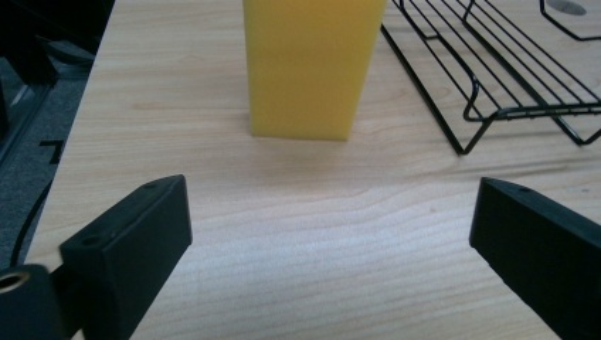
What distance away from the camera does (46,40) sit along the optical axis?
1.074 meters

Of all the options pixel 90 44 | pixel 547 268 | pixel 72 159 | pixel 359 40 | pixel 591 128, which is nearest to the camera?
pixel 547 268

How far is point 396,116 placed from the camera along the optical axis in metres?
0.242

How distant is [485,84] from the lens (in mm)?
282

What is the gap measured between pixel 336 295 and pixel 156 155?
5.56 inches

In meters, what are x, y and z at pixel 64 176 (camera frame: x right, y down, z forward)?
(-0.142, 0.004, 0.184)

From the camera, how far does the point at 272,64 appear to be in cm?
17.1

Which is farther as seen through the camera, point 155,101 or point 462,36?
point 462,36

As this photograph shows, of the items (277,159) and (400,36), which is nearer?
(277,159)

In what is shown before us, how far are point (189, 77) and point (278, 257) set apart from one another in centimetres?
16.8

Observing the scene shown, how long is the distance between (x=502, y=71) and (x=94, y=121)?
0.358 m

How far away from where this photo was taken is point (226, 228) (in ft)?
0.569

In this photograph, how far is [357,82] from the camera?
180 millimetres

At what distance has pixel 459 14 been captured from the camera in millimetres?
366

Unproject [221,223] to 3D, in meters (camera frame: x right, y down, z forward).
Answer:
(-0.044, 0.031, 0.175)

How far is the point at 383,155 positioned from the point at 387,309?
0.103m

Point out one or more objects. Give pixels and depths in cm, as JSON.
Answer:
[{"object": "rack", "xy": [496, 78], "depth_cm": 28.5}, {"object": "block", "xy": [312, 67], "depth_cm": 17.2}]

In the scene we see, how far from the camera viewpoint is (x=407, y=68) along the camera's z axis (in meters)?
0.281
